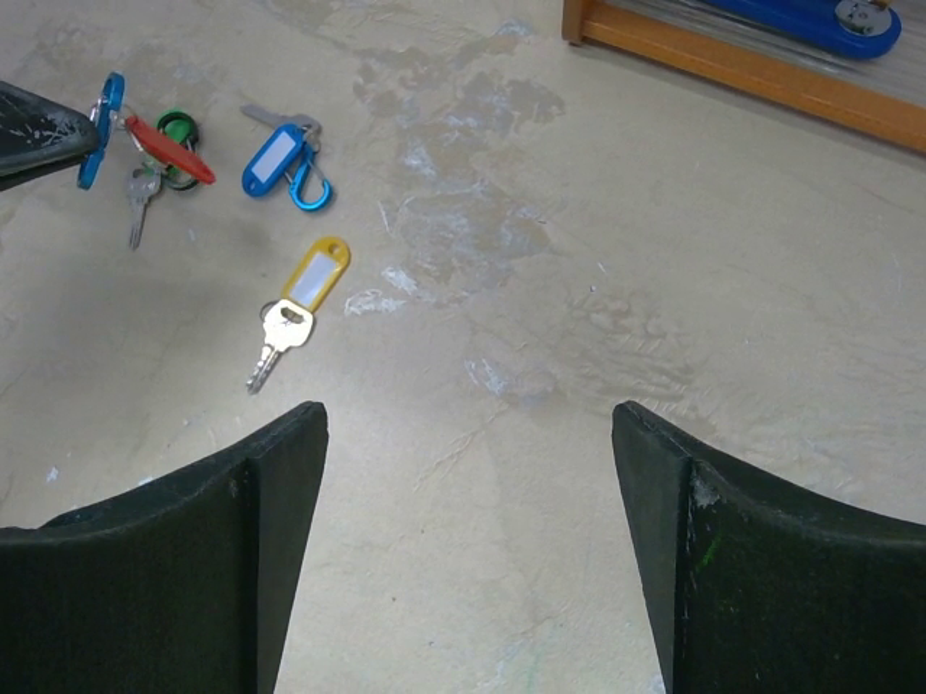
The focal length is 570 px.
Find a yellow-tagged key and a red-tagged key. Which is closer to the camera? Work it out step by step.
Yellow-tagged key: pixel (326, 260), depth ~ 31.4 cm
Red-tagged key: pixel (159, 145), depth ~ 25.1 cm
Depths: 25.1 < 31.4
Answer: red-tagged key
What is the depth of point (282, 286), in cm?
31.6
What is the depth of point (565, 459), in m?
0.28
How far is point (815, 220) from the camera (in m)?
0.30
